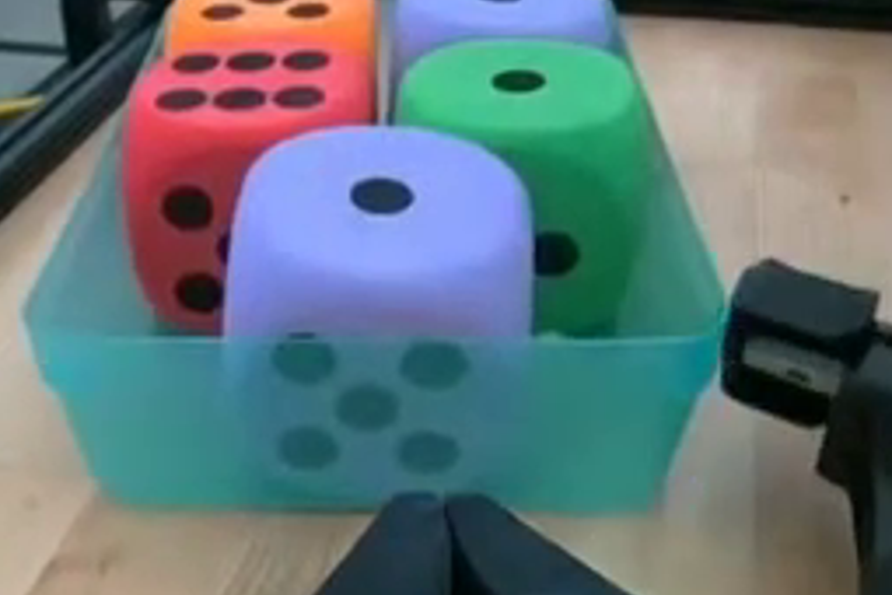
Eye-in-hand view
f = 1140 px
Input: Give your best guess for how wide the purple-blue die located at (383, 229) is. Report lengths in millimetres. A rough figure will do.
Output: 75 mm, roughly.
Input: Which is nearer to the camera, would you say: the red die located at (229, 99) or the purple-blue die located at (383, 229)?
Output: The purple-blue die is in front.
